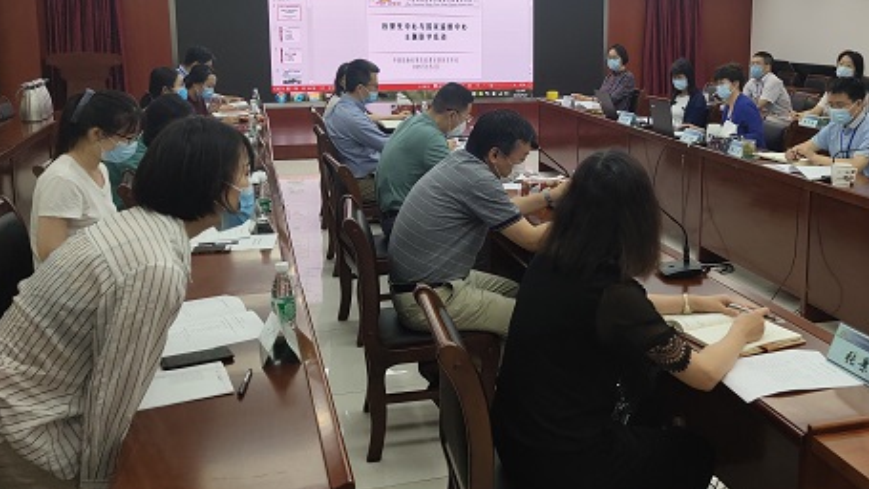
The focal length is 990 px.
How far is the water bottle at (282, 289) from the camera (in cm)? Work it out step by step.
Endpoints: (279, 261), (285, 322)
Actual size ≈ 15.5 cm
Apparent size = √((285 − 279)² + (322 − 261)²) = 61 px
Distance from the camera = focal length × actual size ÷ apparent size = 990 × 15.5 ÷ 61 = 251.6 cm
